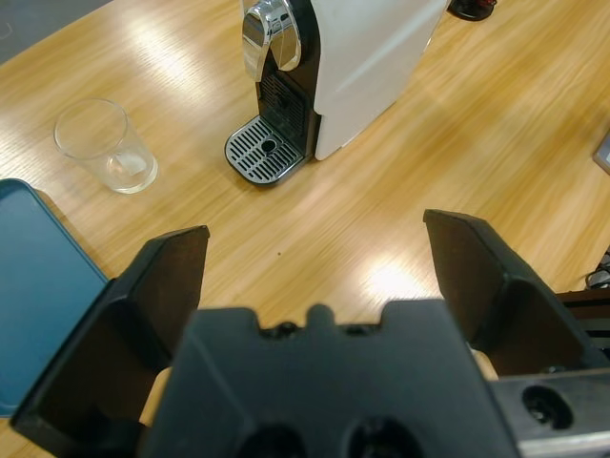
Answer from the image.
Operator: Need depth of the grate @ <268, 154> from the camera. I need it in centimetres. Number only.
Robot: 35.8
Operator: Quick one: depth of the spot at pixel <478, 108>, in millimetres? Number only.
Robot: 445
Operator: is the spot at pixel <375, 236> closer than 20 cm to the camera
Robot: No
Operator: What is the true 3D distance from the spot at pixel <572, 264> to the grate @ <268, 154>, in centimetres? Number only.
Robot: 44.6
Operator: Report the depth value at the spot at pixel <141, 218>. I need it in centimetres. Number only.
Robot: 34.5
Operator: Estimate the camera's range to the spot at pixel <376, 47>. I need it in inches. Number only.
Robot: 10.3
